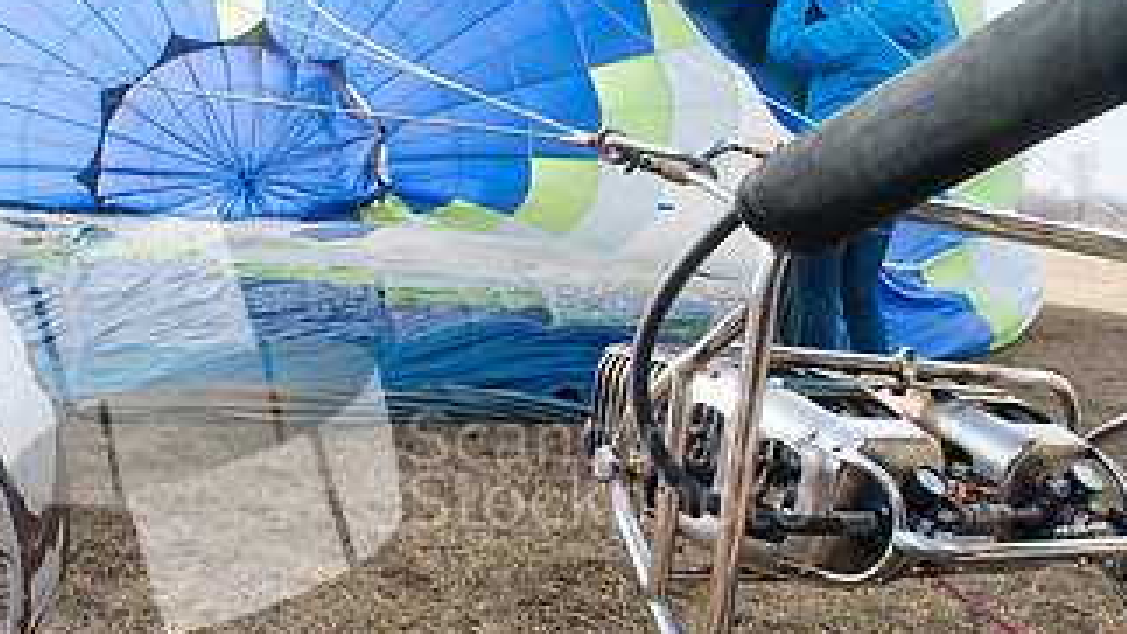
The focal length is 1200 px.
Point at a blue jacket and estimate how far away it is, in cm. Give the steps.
Location: (852, 43)
Endpoints: (775, 57), (943, 22)
Size in pixels = sqrt((943 - 775)^2 + (57 - 22)^2) = 172 px
Real size ≈ 56.6 cm
Depth = focal length * real size / size in pixels = 1200 * 56.6 / 172 = 394.9 cm
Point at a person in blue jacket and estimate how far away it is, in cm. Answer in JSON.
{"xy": [834, 89], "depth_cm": 407.1}
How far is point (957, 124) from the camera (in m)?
1.054
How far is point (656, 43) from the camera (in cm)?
539.5
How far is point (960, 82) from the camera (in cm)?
105.3
